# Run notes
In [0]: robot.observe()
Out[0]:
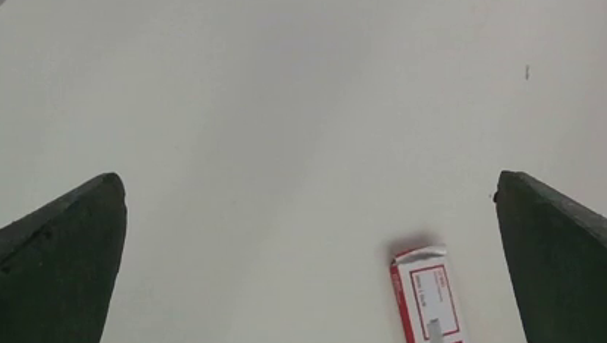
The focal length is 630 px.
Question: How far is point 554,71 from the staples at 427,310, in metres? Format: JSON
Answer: {"value_m": 0.222}

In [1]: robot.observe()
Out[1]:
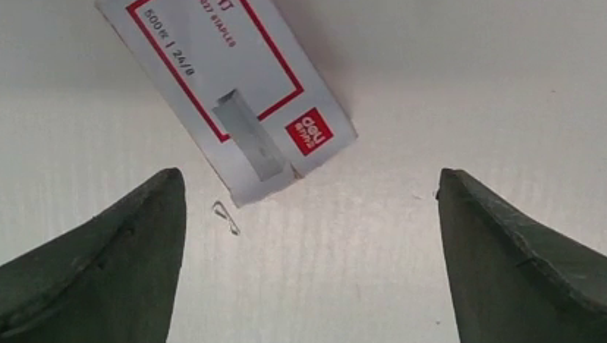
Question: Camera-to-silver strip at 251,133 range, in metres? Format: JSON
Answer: {"value_m": 0.170}

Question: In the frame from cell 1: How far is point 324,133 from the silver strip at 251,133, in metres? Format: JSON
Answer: {"value_m": 0.020}

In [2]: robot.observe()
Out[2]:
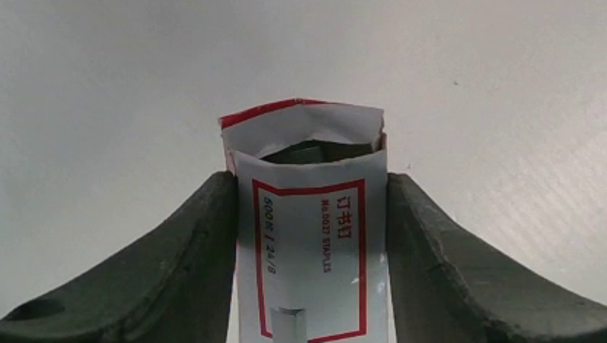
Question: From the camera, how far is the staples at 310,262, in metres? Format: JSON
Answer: {"value_m": 0.142}

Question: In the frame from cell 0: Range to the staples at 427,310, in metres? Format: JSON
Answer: {"value_m": 0.415}

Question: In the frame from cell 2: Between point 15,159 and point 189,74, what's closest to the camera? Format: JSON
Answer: {"value": "point 189,74"}

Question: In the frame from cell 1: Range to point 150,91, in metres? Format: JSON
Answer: {"value_m": 0.179}

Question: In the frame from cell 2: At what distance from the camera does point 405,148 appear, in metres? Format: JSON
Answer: {"value_m": 0.240}

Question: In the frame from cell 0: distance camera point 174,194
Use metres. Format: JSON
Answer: {"value_m": 0.395}

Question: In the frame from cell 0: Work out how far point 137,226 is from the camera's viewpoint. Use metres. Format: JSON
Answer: {"value_m": 0.385}

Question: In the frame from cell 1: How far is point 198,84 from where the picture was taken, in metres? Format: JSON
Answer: {"value_m": 0.163}

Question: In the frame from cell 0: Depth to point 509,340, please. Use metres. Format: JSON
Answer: {"value_m": 0.427}

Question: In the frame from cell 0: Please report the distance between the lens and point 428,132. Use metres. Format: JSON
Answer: {"value_m": 0.451}

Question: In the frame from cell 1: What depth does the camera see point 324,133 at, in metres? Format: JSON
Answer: {"value_m": 0.172}

